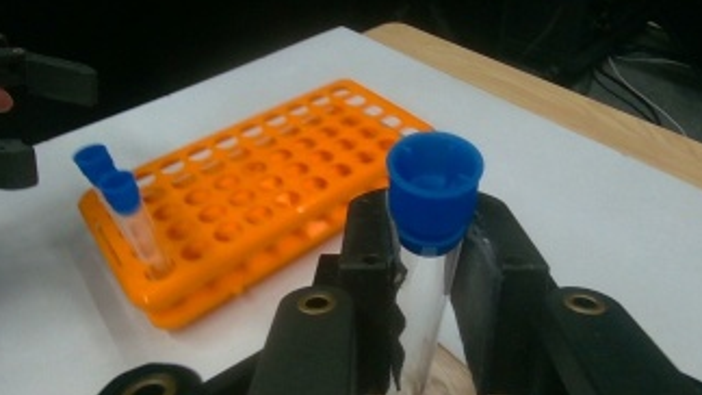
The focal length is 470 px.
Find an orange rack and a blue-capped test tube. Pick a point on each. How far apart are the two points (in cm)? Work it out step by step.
Orange rack: at (248, 194), depth ≈ 32.7 cm
Blue-capped test tube: at (432, 159), depth ≈ 7.8 cm
Difference across the image ≈ 9.8 cm
Depth difference = 32.7 − 7.8 = 24.9 cm
Total distance = √(difference across the image² + depth difference²) = √(9.8² + 24.9²) = 26.8 cm
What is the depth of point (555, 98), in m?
0.519
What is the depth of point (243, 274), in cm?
30.6
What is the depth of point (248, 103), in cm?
50.1
